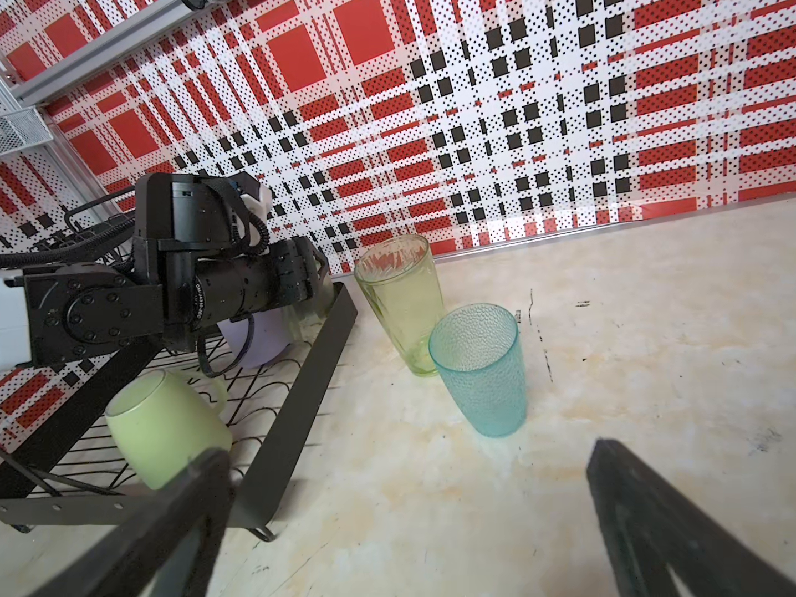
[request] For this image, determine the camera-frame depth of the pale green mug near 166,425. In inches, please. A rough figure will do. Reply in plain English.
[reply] From the lens, the pale green mug near 166,425 is about 14 in away.
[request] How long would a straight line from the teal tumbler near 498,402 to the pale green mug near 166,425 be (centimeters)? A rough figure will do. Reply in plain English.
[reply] Between the teal tumbler near 498,402 and the pale green mug near 166,425, the distance is 31 cm.
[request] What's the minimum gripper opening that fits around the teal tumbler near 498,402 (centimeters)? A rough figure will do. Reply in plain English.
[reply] The span of the teal tumbler near 498,402 from edge to edge is 7 cm.
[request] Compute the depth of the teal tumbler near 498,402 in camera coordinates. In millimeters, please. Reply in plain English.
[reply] The distance between the lens and the teal tumbler near 498,402 is 314 mm.
